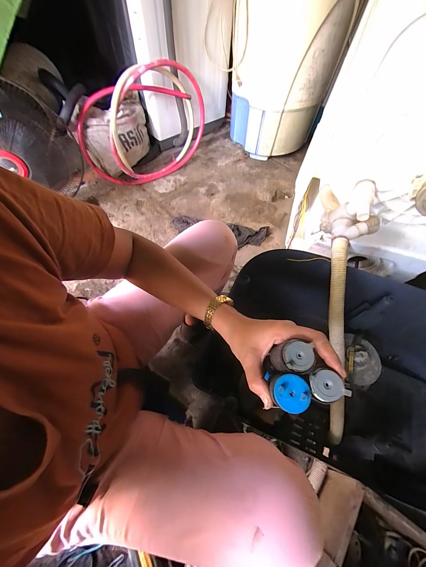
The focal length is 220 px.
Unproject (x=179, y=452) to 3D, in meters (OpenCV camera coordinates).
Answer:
(-0.049, 0.243, 0.319)

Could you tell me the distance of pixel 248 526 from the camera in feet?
0.76

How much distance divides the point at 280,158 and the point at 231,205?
1.758 ft

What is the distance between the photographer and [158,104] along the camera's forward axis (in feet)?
3.61

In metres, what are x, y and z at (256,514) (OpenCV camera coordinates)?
(0.046, 0.245, 0.234)

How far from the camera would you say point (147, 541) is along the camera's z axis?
0.27 m

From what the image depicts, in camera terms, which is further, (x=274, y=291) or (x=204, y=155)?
(x=204, y=155)

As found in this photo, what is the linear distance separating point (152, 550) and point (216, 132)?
1.77 m

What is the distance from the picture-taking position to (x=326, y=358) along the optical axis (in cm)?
22.1

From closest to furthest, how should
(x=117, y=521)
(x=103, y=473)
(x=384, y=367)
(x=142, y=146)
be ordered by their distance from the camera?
(x=117, y=521)
(x=103, y=473)
(x=384, y=367)
(x=142, y=146)

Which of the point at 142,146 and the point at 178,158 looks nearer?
the point at 142,146

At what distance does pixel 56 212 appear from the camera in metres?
0.23

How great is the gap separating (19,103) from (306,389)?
0.96 metres

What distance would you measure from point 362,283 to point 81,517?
2.337 feet

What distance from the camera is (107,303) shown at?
460 millimetres

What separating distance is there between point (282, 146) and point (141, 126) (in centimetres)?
80.7

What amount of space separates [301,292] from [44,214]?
582mm

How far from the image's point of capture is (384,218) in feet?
2.12

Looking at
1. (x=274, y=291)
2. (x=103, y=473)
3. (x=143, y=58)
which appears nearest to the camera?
(x=103, y=473)

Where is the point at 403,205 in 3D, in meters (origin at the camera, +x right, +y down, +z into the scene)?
(0.510, -0.209, 0.595)

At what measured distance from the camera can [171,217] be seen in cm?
111.9

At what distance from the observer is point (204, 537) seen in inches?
9.47
